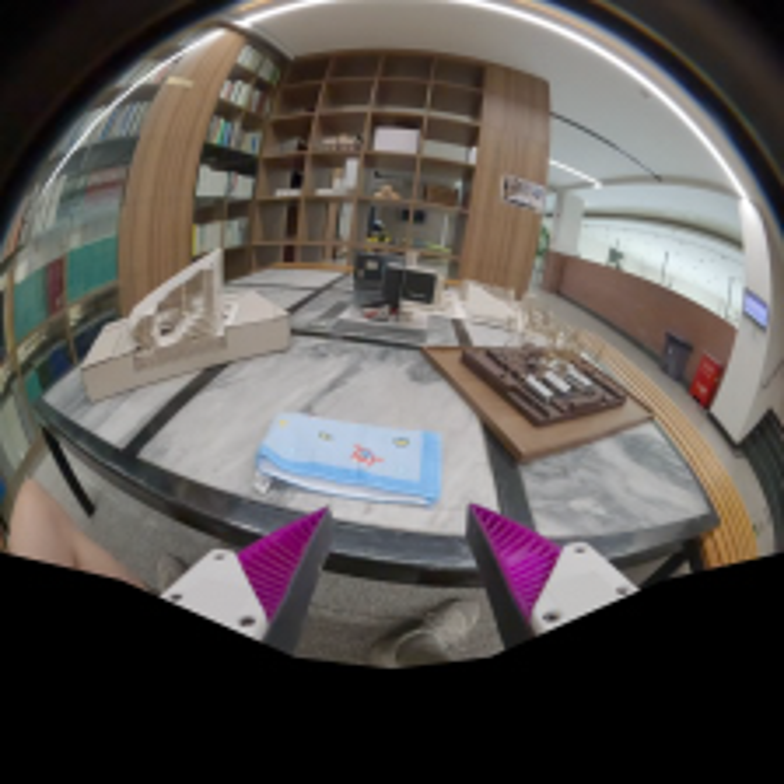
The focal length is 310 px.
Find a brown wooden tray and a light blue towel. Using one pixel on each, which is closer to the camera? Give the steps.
Brown wooden tray: pixel (526, 442), depth ~ 49.7 cm
Light blue towel: pixel (323, 456), depth ~ 39.9 cm
Comparison: 39.9 < 49.7
Answer: light blue towel
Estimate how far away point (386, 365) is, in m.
0.708
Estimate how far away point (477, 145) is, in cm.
210.1
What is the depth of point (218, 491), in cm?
33.2
